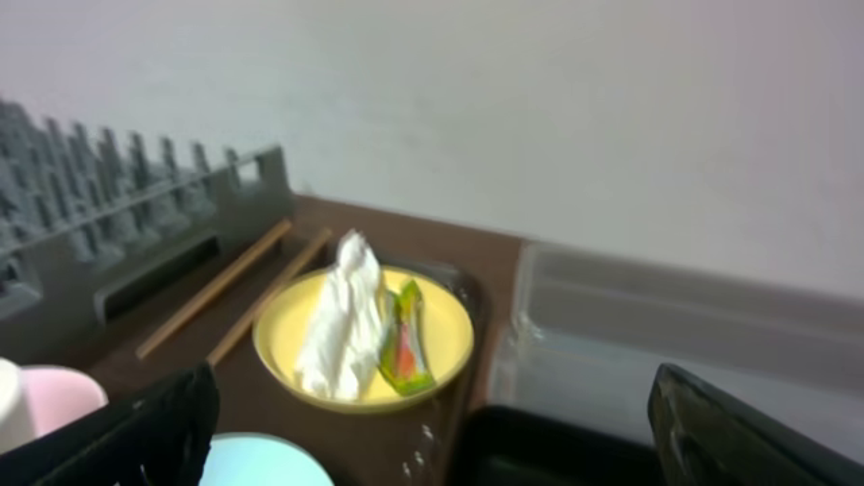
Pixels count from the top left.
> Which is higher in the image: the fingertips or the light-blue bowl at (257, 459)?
The fingertips
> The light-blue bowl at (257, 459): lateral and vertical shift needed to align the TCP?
Left by 9.4 cm, then down by 13.7 cm
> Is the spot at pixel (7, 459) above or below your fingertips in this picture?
Below
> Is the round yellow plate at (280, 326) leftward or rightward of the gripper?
Left
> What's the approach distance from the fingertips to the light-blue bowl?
9.5 cm
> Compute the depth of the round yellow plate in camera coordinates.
39.0 cm
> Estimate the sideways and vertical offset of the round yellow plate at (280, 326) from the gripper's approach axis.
Left by 13.3 cm, then down by 15.9 cm
